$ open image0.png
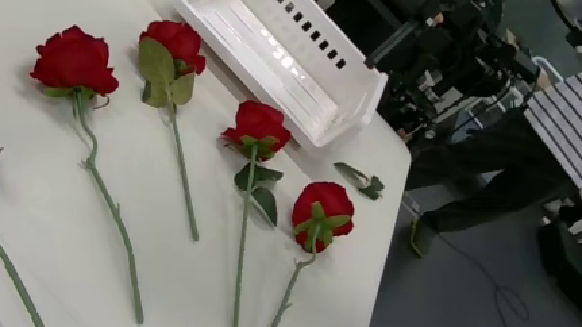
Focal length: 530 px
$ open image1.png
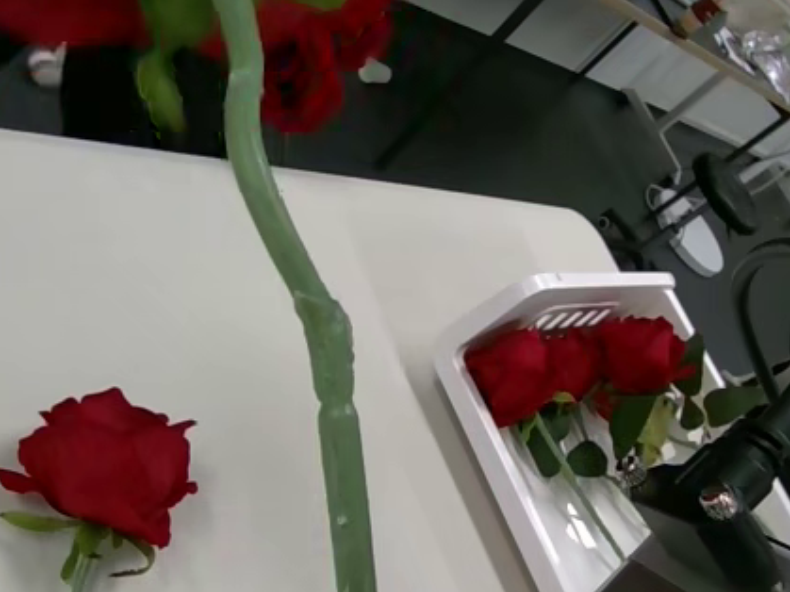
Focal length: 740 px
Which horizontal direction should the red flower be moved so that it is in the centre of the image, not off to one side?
right
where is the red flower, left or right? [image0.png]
left
